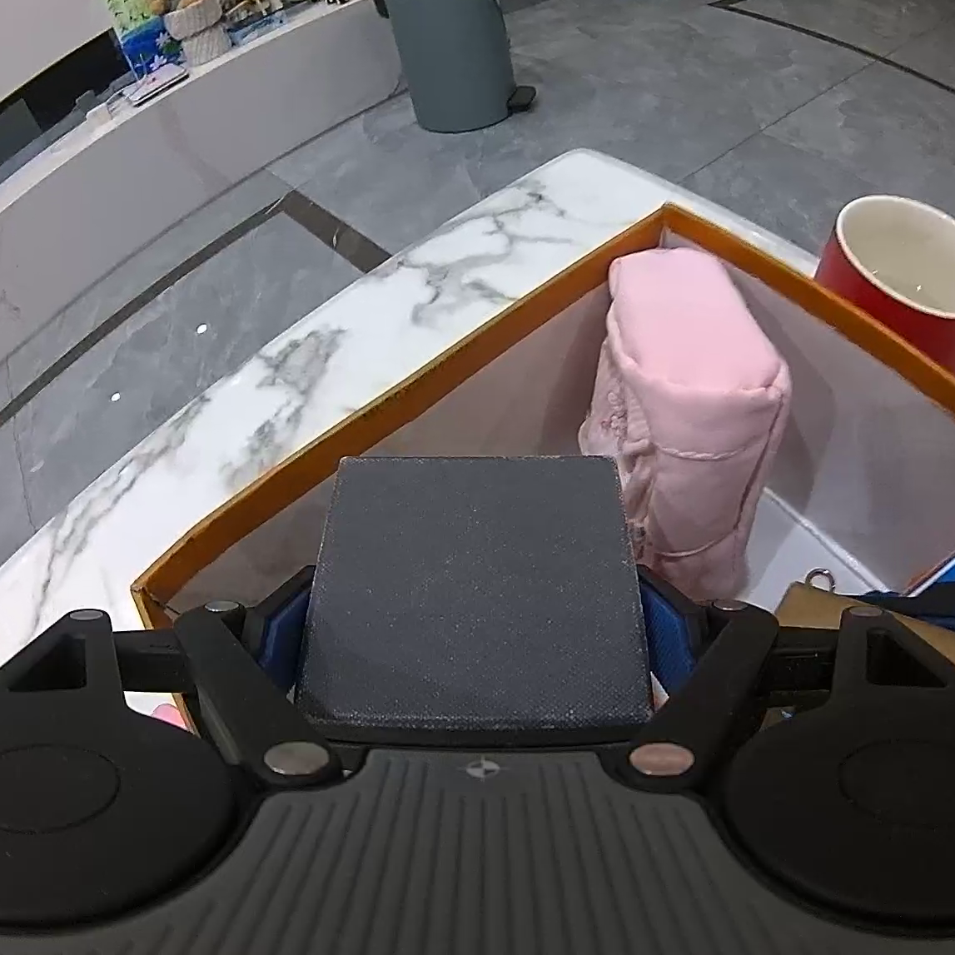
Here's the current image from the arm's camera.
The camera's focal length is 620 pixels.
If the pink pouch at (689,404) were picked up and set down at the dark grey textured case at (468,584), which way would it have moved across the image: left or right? left
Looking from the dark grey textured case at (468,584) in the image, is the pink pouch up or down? up
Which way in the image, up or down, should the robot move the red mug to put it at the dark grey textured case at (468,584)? down
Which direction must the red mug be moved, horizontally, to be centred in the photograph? left
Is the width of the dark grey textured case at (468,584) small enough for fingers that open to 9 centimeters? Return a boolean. true
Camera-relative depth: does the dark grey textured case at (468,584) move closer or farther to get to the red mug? farther
